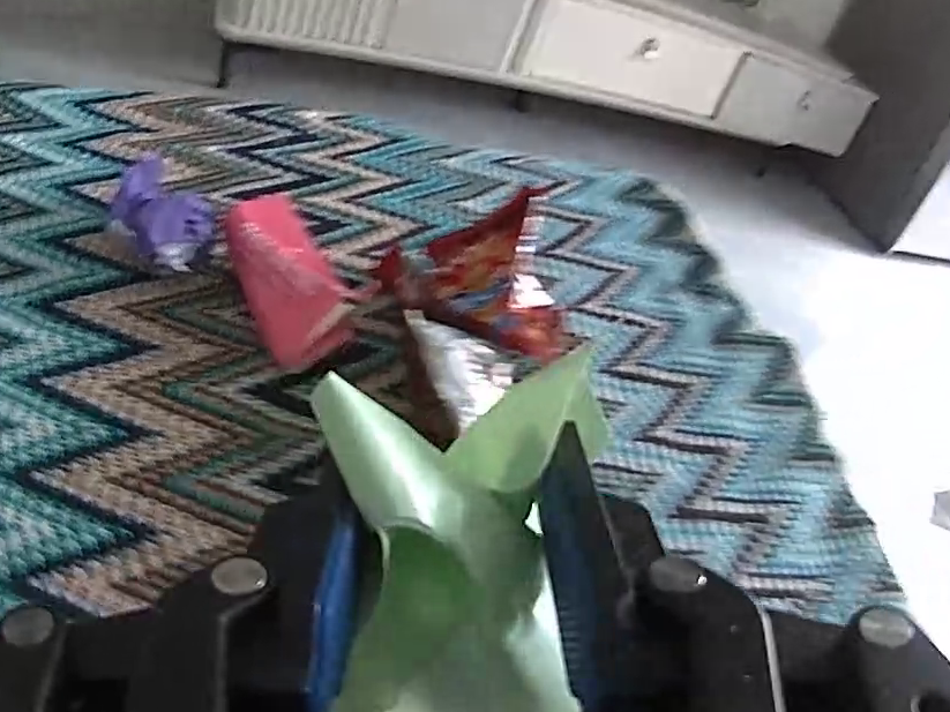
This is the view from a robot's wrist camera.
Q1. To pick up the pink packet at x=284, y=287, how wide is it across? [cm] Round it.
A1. 4 cm

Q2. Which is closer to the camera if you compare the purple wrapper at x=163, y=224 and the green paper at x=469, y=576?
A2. the green paper

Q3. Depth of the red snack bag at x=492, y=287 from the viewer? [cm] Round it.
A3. 30 cm

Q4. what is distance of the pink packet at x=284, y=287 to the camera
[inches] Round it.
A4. 11 in

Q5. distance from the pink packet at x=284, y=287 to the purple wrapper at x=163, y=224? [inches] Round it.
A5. 2 in

